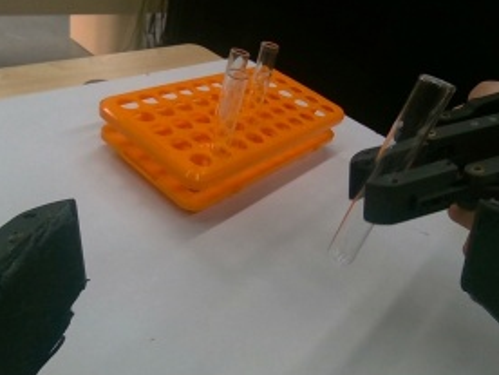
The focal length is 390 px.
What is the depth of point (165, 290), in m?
0.260
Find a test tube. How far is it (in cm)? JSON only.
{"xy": [235, 78], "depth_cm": 26.5}
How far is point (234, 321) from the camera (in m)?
0.255
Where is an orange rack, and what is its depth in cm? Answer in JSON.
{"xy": [201, 165], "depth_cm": 30.9}
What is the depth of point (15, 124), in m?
0.354
